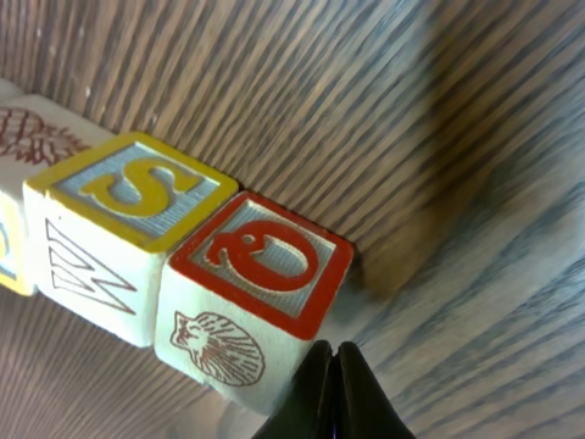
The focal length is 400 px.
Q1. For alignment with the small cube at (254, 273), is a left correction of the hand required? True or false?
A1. true

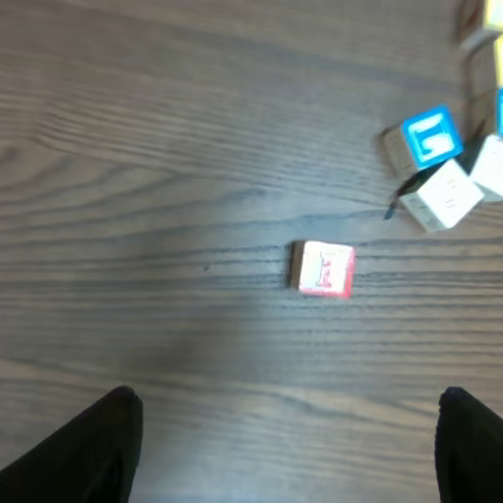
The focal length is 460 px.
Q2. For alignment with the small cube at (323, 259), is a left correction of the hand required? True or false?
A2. false

